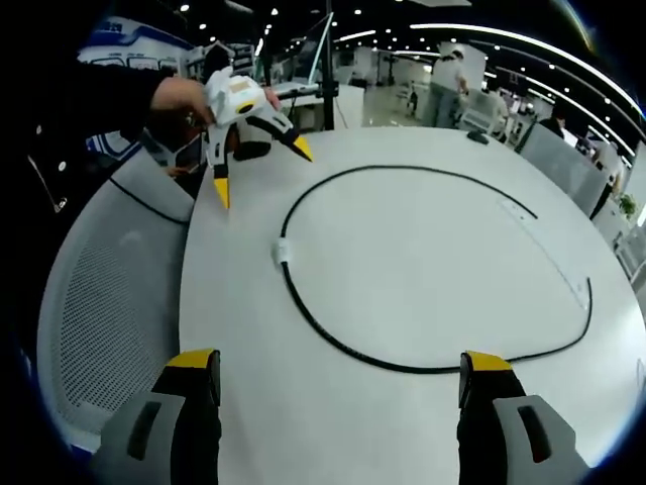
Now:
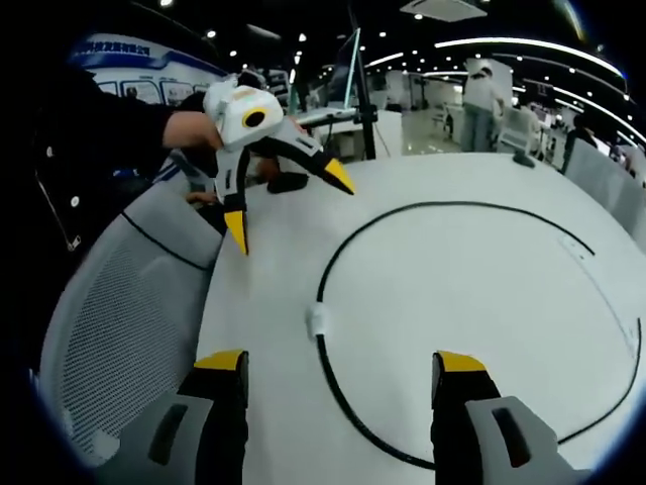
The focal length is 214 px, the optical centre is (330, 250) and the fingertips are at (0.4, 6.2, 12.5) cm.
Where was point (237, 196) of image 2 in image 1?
[223, 165]
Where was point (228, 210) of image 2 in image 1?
[217, 177]
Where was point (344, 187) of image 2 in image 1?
[305, 156]
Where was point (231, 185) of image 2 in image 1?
[220, 156]
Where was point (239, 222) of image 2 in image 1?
[225, 186]
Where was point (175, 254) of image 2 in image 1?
[157, 211]
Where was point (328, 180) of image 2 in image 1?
[294, 151]
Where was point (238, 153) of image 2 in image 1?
[226, 129]
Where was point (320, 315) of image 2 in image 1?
[284, 247]
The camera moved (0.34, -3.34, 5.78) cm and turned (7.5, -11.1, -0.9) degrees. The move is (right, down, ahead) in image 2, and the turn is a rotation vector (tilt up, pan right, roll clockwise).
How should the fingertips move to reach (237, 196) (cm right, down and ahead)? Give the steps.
Match in image 1: (223, 165)
Lens distortion: too large to triangulate
Depth ≈ 21.1 cm
Right of the camera ≈ -10.0 cm
Down from the camera ≈ -5.9 cm
From the fingertips = (right, down, depth) − fingertips = (-10.0, -5.9, 21.1) − (0.4, 6.2, 12.5) = (-10.4, -12.1, 8.6) cm
Between the fingers? no
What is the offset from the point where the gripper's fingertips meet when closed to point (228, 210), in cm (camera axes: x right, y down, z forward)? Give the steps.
Match in image 1: (217, 177)
Lens distortion: too large to triangulate
Depth ≈ 20.8 cm
Right of the camera ≈ -10.9 cm
Down from the camera ≈ -4.3 cm
From the fingertips = (right, down, depth) − fingertips = (-10.9, -4.3, 20.8) − (0.4, 6.2, 12.5) = (-11.3, -10.5, 8.3) cm
Between the fingers? no
